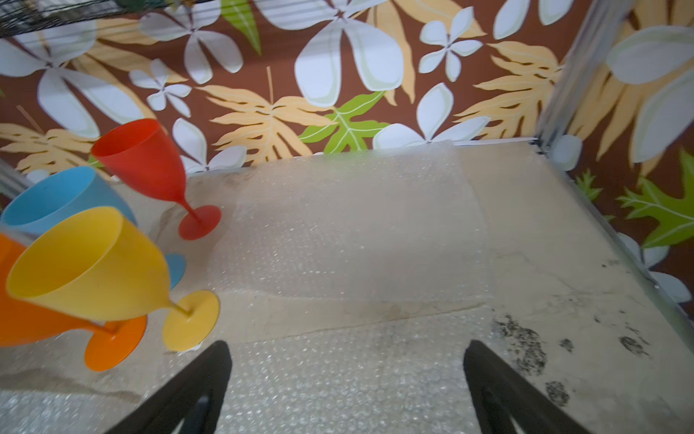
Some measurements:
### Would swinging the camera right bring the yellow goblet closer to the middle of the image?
no

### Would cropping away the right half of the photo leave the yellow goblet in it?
yes

